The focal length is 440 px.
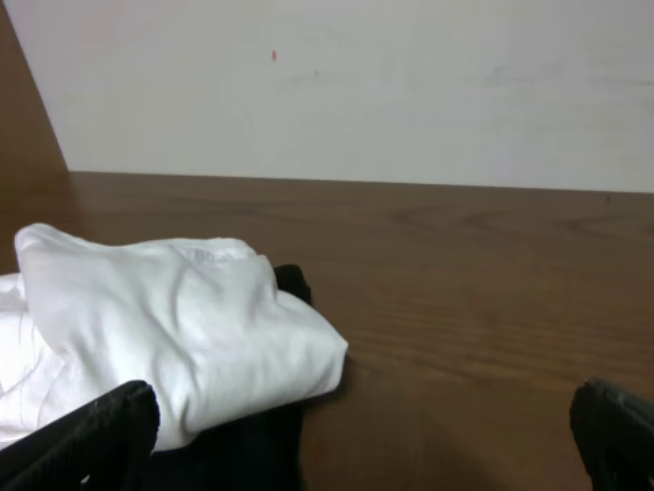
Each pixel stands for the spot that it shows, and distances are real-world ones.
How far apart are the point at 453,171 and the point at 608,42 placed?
0.23 m

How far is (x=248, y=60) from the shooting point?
1.876ft

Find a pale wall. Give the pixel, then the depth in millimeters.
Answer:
[473,82], 517 millimeters

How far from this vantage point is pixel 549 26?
1.547ft

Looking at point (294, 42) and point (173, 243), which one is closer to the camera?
point (173, 243)

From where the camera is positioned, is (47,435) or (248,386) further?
(248,386)

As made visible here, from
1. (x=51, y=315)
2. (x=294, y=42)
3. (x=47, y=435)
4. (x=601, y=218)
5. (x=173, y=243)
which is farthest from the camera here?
(x=294, y=42)

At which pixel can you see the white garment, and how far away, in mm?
(161, 334), 245 mm

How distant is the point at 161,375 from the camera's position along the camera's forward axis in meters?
0.23

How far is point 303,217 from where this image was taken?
0.54m

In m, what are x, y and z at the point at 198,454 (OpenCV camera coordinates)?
(-0.065, 0.106, 0.229)

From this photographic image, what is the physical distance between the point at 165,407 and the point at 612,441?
196 millimetres

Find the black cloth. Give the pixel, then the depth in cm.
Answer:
(256, 437), 23.9 cm

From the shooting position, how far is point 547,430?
270 millimetres

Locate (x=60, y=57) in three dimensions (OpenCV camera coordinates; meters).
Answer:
(-0.361, -0.255, 0.632)

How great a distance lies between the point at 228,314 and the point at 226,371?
0.04 meters

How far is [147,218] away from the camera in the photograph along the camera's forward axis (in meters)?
0.56

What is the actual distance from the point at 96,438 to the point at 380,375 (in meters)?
0.26

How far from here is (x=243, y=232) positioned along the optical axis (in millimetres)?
518

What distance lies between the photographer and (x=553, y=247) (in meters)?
0.45
